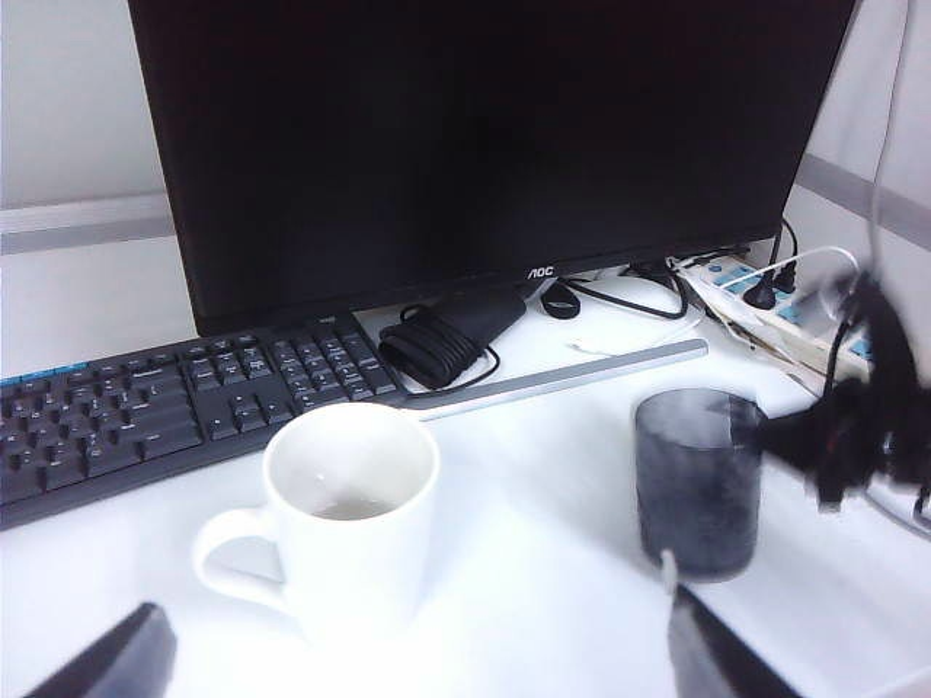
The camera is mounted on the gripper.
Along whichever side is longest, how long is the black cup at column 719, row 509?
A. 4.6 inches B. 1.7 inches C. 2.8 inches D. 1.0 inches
A
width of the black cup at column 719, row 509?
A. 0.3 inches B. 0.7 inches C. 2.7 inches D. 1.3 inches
C
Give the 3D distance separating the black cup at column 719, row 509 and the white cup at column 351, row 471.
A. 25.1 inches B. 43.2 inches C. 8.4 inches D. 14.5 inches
C
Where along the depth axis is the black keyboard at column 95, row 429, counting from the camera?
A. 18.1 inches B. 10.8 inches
A
